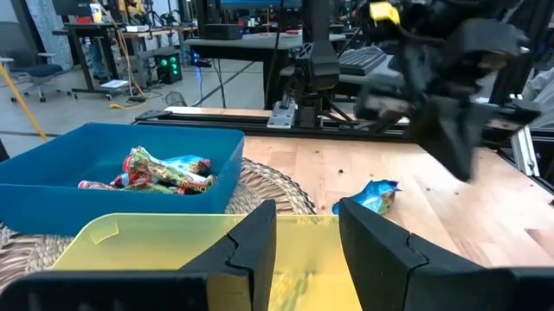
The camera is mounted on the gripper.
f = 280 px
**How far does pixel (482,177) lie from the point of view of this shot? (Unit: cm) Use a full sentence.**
In camera coordinates, pixel (482,177) has a depth of 44.1 centimeters.

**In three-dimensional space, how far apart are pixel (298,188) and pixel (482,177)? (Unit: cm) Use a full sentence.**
Pixel (482,177) lies at a distance from pixel (298,188) of about 29.9 centimeters.

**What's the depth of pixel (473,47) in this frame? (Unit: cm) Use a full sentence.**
Looking through the camera, pixel (473,47) is about 25.4 centimeters away.

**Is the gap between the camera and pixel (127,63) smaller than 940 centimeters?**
yep

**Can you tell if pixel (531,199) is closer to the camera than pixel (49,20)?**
yep

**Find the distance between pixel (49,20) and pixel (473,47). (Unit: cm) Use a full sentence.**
Measured in 3D, the distance from pixel (49,20) to pixel (473,47) is 554.6 centimeters.

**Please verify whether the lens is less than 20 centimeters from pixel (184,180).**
nope

